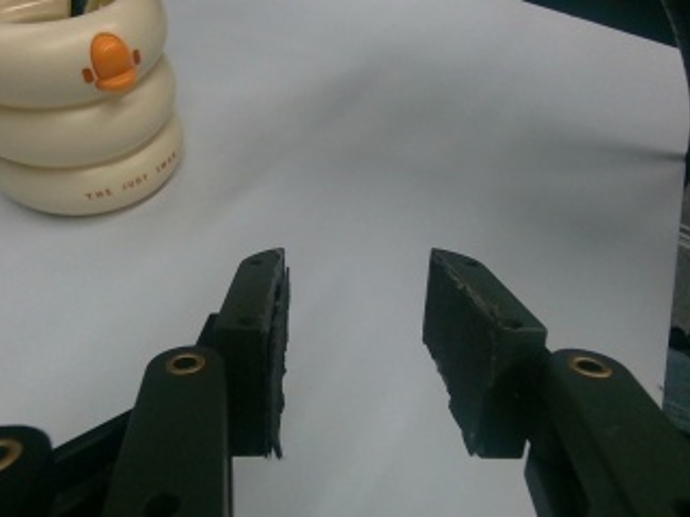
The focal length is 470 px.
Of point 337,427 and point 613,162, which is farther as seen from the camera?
point 613,162

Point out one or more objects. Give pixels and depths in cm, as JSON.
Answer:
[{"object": "orange duck bill", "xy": [111, 61], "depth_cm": 18.3}]

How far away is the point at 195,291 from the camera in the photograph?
22.4cm

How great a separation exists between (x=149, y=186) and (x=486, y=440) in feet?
0.710

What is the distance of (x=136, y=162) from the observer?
9.02 inches

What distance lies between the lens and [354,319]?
22.9 centimetres

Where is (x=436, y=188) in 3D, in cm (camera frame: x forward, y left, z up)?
(29.7, -5.7, 4.4)

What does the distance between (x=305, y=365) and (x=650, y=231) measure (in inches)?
9.36

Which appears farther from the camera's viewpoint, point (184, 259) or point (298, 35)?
point (298, 35)

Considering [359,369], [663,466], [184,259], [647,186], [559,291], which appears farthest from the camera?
[647,186]

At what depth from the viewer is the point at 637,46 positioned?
464 millimetres

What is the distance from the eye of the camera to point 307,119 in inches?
12.65

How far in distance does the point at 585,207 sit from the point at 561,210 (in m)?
0.018

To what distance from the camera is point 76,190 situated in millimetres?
219

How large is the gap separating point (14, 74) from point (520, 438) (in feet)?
0.689

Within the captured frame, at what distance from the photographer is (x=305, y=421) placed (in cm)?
19.5

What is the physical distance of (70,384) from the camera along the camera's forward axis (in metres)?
0.188

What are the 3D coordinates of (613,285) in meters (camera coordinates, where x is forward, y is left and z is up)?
(0.271, -0.150, -0.015)
